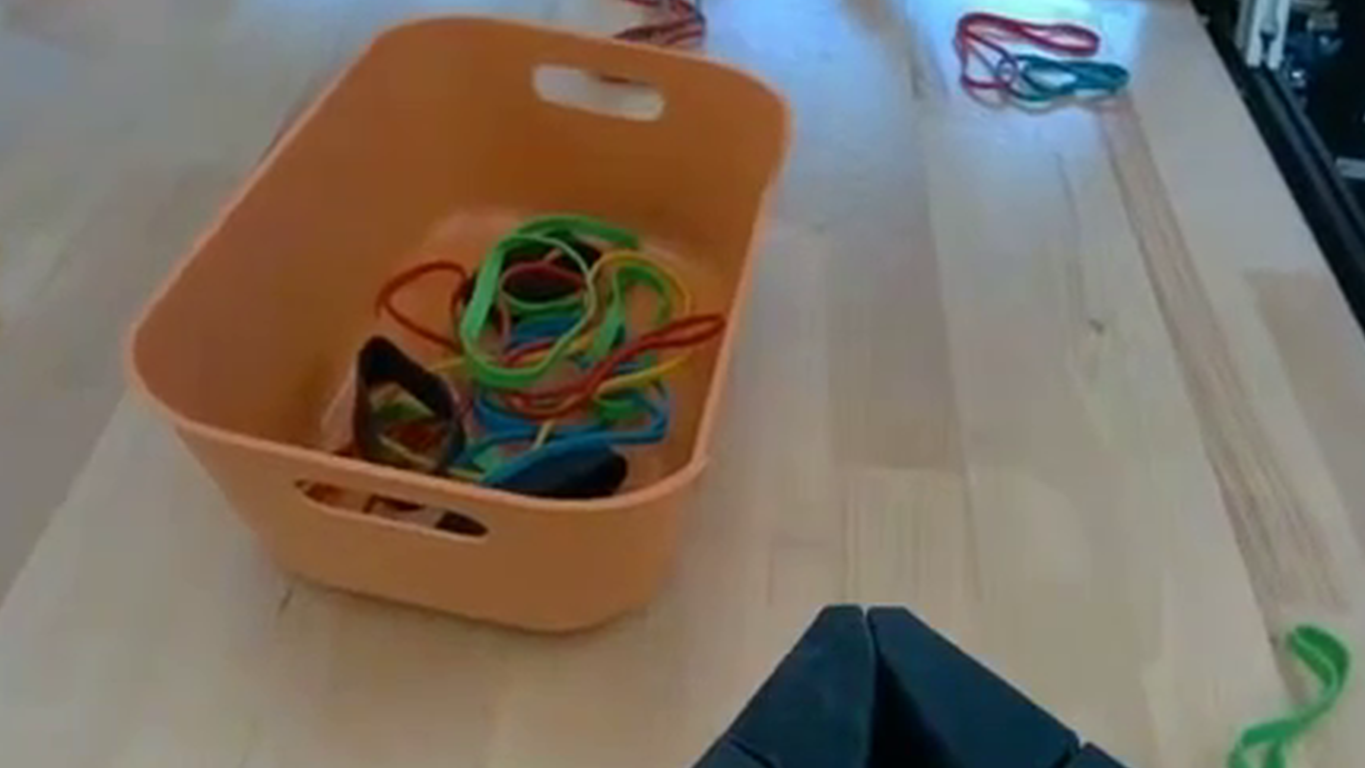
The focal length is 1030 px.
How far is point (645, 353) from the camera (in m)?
0.36
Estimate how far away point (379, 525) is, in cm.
25.1
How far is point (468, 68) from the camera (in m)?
0.36
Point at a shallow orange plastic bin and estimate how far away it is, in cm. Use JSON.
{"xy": [433, 150], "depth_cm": 37.4}
